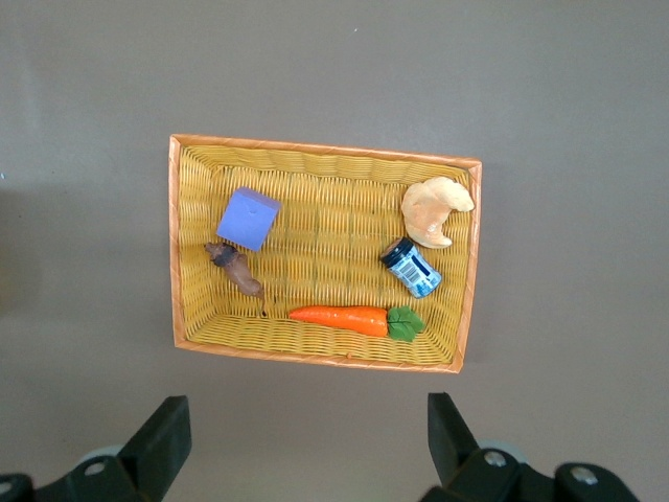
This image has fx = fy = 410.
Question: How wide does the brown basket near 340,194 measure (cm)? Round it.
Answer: Approx. 39 cm.

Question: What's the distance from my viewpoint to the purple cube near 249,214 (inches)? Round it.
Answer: Approx. 20 in.

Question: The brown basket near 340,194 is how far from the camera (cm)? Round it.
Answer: Approx. 56 cm.

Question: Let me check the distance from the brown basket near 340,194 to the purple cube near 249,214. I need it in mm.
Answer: Approx. 130 mm.

